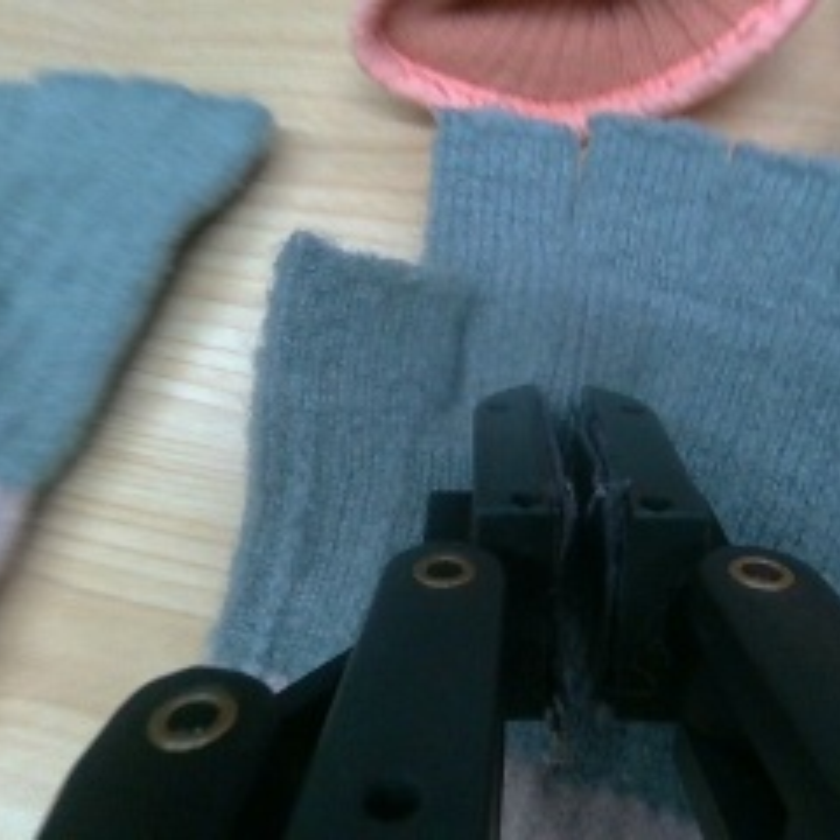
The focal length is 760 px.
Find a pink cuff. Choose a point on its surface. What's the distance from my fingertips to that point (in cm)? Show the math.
Where the fingertips would meet: at (541, 477), depth ≈ 11.2 cm
Pink cuff: at (547, 61), depth ≈ 16.8 cm
Forward = object depth - fingertip depth = 16.8 - 11.2 = 5.6 cm
Right of the fingertips ≈ 0.6 cm
Down from the fingertips ≈ -8.8 cm
Total distance = sqrt(forward^2 + right^2 + down^2) = sqrt(5.6^2 + 0.6^2 + (-8.8)^2) = 10.4 cm
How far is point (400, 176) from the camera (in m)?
0.180
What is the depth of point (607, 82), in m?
0.166
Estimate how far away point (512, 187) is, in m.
0.108
